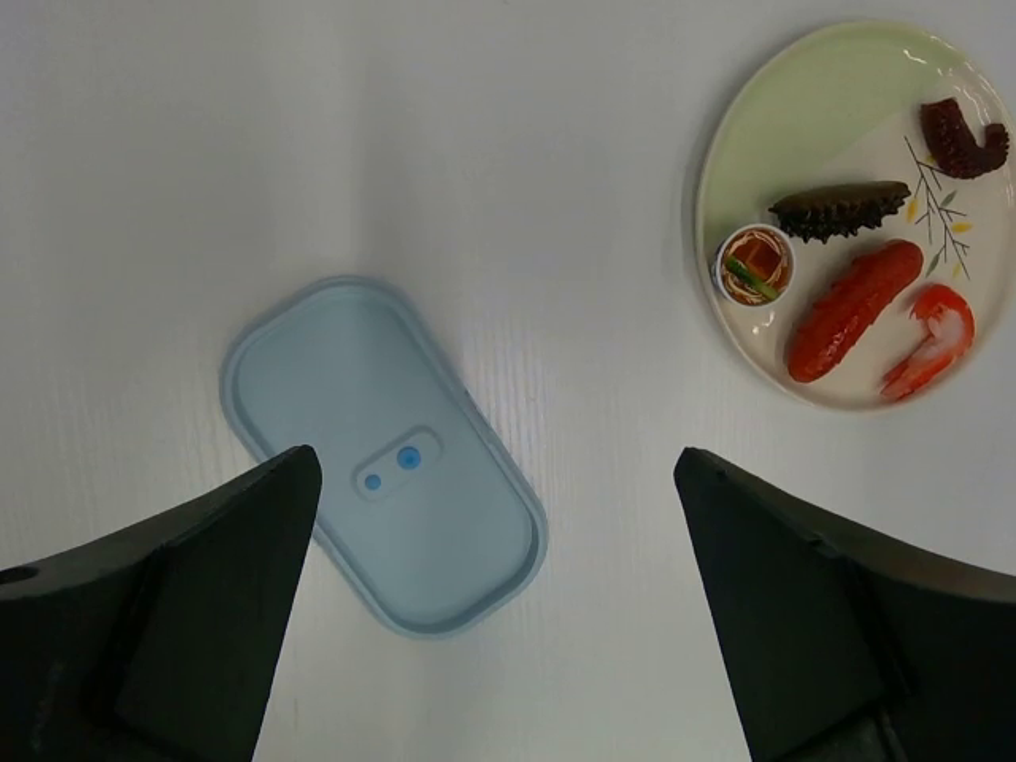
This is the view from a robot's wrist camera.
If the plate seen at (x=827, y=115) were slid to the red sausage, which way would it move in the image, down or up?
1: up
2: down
2
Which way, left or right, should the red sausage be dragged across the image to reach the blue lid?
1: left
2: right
1
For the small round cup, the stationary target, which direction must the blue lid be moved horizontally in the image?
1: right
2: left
1
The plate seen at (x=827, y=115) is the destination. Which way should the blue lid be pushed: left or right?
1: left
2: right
2
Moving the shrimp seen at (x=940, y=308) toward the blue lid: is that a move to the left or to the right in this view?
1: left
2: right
1
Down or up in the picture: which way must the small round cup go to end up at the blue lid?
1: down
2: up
1
